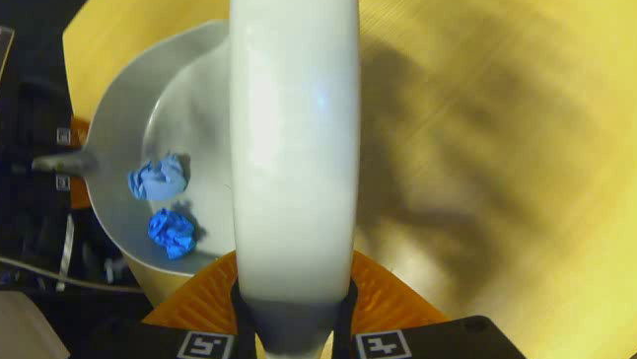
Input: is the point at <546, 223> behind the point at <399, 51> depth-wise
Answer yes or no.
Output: no
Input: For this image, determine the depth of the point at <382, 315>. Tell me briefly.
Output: Roughly 94 millimetres from the viewpoint.
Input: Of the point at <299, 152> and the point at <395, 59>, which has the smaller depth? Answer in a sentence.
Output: The point at <299, 152> is in front.
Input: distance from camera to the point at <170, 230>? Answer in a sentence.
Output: The depth is 243 millimetres.
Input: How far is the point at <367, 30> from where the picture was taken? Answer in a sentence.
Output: I'd estimate 195 millimetres.
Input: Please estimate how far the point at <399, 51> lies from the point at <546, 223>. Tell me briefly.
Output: Around 152 millimetres, point to point.
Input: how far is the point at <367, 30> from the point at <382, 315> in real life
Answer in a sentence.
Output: That's roughly 191 millimetres.
